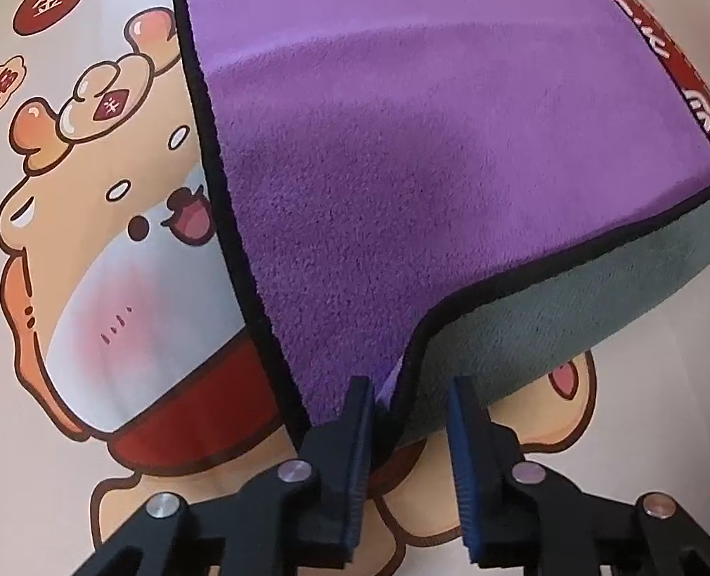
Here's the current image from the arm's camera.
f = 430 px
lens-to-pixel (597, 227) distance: 7 inches
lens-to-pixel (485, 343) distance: 5 inches
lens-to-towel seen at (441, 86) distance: 7 inches
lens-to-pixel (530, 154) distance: 7 inches
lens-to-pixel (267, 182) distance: 6 inches
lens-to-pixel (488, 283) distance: 6 inches
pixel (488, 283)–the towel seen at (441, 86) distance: 4 inches
